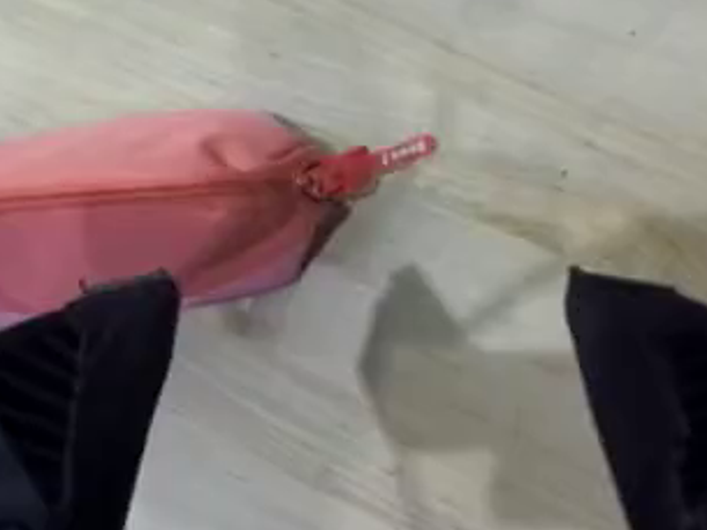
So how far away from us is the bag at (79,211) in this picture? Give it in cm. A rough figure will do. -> Along the camera's viewing axis, the bag at (79,211) is 31 centimetres out.
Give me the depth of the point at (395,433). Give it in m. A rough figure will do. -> From the lens, the point at (395,433) is about 0.37 metres away.
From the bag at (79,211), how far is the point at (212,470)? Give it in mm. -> The bag at (79,211) and the point at (212,470) are 142 millimetres apart.
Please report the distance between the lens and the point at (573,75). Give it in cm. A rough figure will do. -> Measured from the camera, the point at (573,75) is 35 centimetres away.
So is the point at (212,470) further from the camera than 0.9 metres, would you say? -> Nope.
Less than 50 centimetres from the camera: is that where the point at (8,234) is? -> Yep.
